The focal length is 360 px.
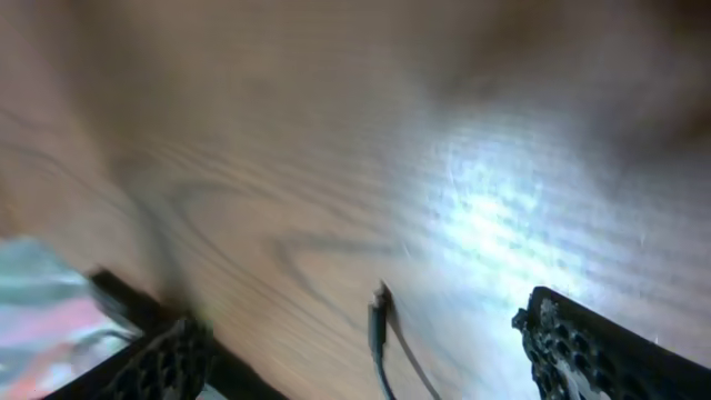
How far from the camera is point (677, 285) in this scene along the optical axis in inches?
4.57

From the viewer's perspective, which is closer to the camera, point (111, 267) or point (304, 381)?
point (304, 381)

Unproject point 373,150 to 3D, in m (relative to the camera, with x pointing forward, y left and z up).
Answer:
(0.162, -0.010, 0.022)

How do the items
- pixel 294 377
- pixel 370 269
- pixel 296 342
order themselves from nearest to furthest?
pixel 370 269 < pixel 296 342 < pixel 294 377

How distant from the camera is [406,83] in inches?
5.57

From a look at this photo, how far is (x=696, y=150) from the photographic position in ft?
0.331

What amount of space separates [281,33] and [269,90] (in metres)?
0.030

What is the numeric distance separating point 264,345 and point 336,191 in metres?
0.181

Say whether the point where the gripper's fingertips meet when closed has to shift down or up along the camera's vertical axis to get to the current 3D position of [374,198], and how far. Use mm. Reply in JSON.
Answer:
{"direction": "up", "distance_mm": 35}

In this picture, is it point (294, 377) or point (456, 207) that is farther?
point (294, 377)

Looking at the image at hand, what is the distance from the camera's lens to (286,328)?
26.9 cm

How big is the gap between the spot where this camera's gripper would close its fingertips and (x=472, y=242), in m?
0.079

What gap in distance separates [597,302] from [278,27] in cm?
17.5

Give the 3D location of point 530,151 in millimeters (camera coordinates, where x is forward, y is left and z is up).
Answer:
(126, -62, 16)

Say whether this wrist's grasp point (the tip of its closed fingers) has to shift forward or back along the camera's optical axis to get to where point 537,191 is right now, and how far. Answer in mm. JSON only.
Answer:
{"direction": "forward", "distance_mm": 35}

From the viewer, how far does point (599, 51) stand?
4.10 inches

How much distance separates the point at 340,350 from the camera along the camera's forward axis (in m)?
0.241

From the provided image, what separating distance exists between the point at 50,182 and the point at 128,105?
11.89 inches

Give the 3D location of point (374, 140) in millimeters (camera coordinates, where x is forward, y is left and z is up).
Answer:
(160, -10, 26)

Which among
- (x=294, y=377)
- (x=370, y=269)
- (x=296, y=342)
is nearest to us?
(x=370, y=269)

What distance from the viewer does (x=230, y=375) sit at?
14.22 inches

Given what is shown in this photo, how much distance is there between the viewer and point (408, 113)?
146 mm

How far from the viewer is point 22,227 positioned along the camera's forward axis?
67.8 cm

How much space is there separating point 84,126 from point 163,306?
0.205m

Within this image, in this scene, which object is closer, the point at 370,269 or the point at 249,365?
the point at 370,269

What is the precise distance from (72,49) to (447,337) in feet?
1.138

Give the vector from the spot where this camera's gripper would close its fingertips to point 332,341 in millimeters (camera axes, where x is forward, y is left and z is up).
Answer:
(147, 13, -61)
